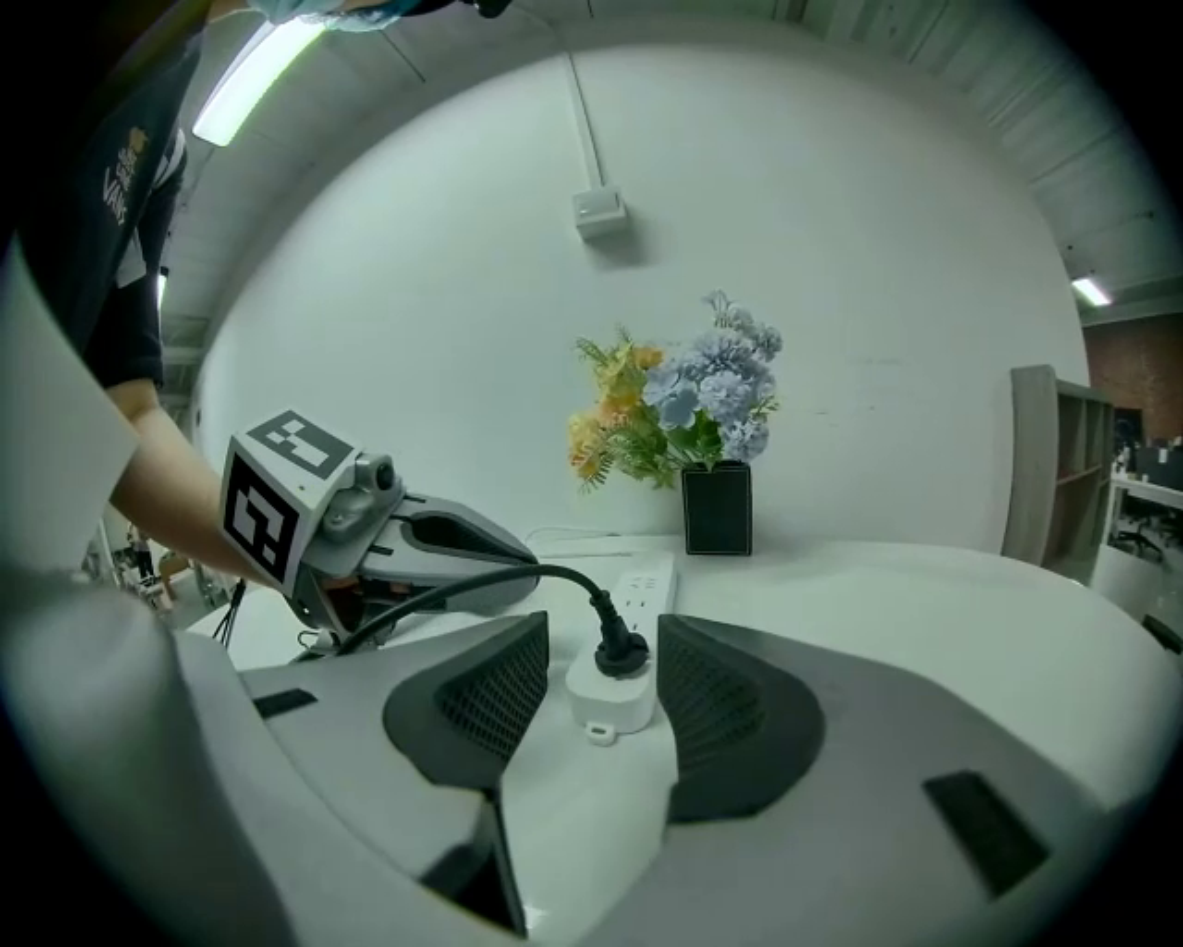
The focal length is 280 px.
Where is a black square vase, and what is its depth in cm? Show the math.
Pixel: (716, 498)
Edge pixels: (684, 507), (751, 507)
Span in the image = 751 − 684 = 67 px
Real span ≈ 8.8 cm
Depth = focal length × real span / span in the image = 280 × 8.8 / 67 = 36.8 cm
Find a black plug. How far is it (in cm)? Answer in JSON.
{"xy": [621, 651], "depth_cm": 15.5}
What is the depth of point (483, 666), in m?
0.064
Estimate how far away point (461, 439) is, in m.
0.545
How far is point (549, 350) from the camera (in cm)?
48.4
